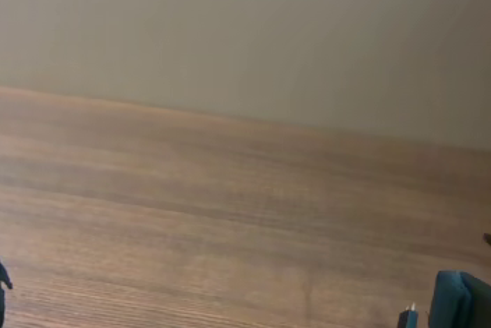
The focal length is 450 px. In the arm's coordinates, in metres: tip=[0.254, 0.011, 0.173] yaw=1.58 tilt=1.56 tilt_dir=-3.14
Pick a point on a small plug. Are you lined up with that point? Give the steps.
Small plug: pixel (406, 325)
Spot straight below the gripper: below the image
Gap right in the image ≈ 0.146 m
Gap up in the image ≈ 0.153 m
Image right, in the arm's axes = (cos(yaw), sin(yaw)) = (cos(1.58), sin(1.58)) = (-0.009, 1.000)
Image up, in the arm's axes = (-sin(yaw), cos(yaw)) = (-1.000, -0.009)
Move = gap right × image right + gap up × image up = 0.146 × (-0.009, 1.000) + 0.153 × (-1.000, -0.009) = (-0.154, 0.145) m
New position = tip + move = (0.254, 0.011) + (-0.154, 0.145) = (0.100, 0.156) m
Length of the move = √((-0.154)² + 0.145²) = 0.212 m
Lined up (within 0.02 m)? 0.212 ≥ 0.02, so no
